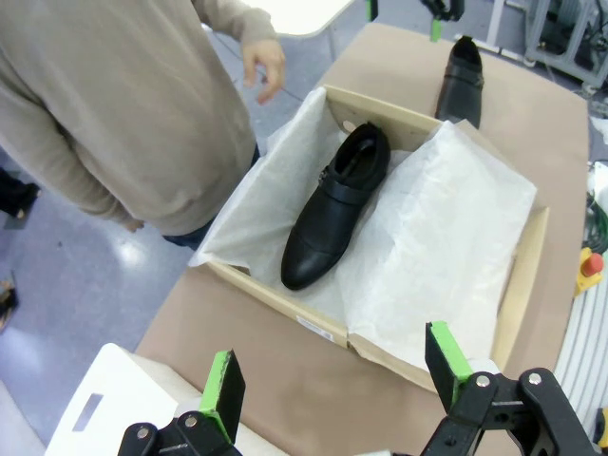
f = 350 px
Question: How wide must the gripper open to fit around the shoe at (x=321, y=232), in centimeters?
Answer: 7.4 centimeters

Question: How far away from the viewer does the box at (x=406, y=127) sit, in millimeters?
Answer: 504 millimeters

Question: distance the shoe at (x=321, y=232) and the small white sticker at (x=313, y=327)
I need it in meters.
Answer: 0.142 meters

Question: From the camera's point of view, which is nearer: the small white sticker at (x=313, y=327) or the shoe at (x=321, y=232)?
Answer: The small white sticker

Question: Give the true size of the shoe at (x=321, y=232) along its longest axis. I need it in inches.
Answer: 10.7 inches

